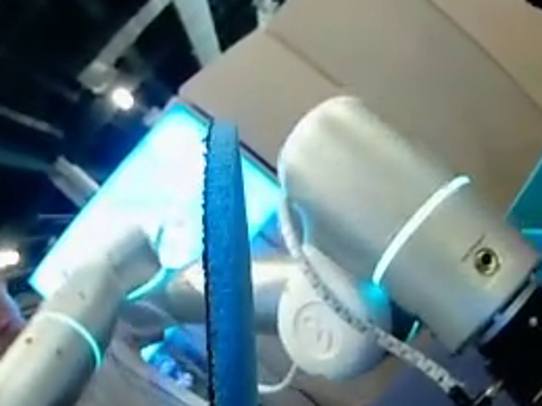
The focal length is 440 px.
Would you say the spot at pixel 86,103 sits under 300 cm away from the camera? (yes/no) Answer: No
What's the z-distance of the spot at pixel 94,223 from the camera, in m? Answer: That's 1.776 m.
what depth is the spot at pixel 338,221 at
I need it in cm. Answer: About 28.3 cm.
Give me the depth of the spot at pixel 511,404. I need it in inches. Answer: Depth: 20.8 in.
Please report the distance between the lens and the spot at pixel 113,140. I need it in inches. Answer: Maybe 264.9 in.
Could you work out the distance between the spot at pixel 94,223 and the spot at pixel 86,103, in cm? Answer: That's roughly 522.6 cm.
